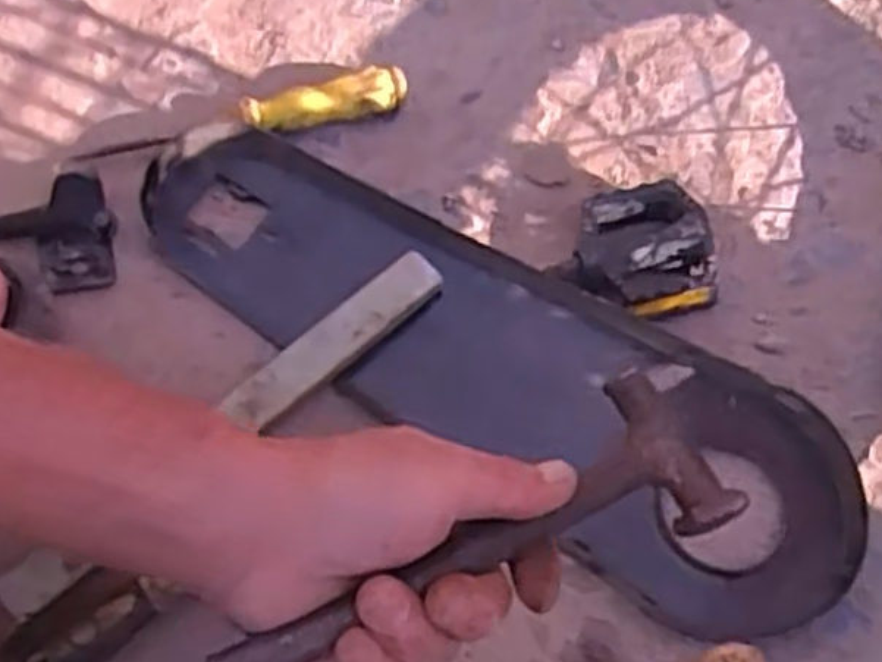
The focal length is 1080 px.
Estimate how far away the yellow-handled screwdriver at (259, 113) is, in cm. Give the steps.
Edge pixels: (70, 156), (408, 87)
Actual span parallel to the image plane ~ 21.5 cm
Span in pixels = sqrt((408 - 70)**2 + (156 - 87)**2) = 345 px
Depth = focal length * actual span / span in pixels = 1080 * 21.5 / 345 = 67.3 cm
